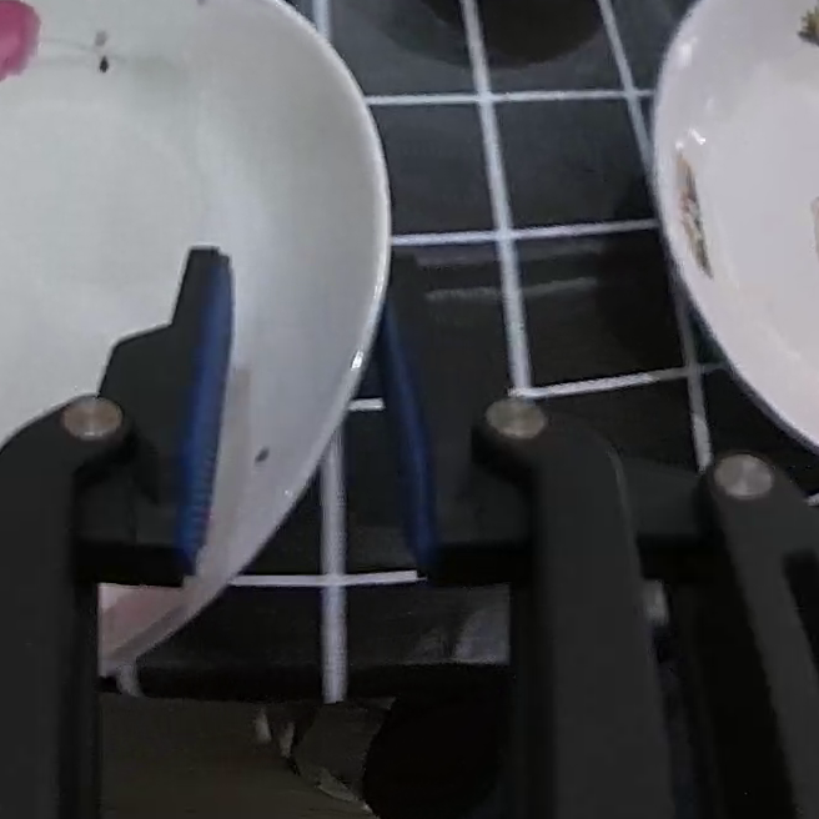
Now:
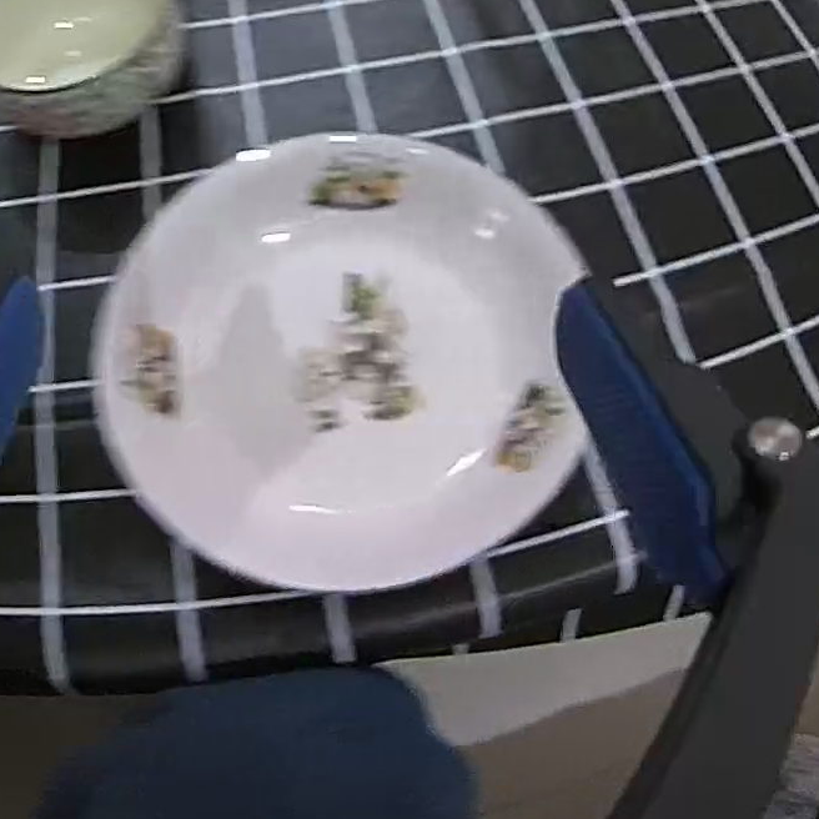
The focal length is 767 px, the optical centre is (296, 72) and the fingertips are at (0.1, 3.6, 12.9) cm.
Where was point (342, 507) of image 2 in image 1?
out of view
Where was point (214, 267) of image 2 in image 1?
[719, 90]
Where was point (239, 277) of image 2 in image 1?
[742, 106]
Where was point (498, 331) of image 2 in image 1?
out of view
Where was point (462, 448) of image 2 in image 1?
out of view
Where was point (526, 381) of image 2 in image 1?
out of view
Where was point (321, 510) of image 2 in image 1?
out of view
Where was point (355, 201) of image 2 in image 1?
out of view
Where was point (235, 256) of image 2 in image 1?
[736, 81]
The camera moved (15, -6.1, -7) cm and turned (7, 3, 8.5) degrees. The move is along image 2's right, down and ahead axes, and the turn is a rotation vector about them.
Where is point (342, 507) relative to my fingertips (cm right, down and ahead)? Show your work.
Match in image 1: out of view, so can't triangulate
Estimated depth: about 22.4 cm
Right of the camera: about 1.5 cm
Down from the camera: about 14.4 cm
From the fingertips = (right, down, depth) - fingertips = (1.5, 14.4, 22.4) - (0.1, 3.6, 12.9) = (1.4, 10.8, 9.5) cm
Is that point where the fingertips would close? no
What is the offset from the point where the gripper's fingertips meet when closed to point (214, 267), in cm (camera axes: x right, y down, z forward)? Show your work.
Match in image 1: (719, 90)
Lens distortion: too large to triangulate
Estimated depth: about 28.1 cm
Right of the camera: about -3.1 cm
Down from the camera: about 7.4 cm
From the fingertips = (right, down, depth) - fingertips = (-3.1, 7.4, 28.1) - (0.1, 3.6, 12.9) = (-3.2, 3.8, 15.2) cm
Is that point where the fingertips would close? no
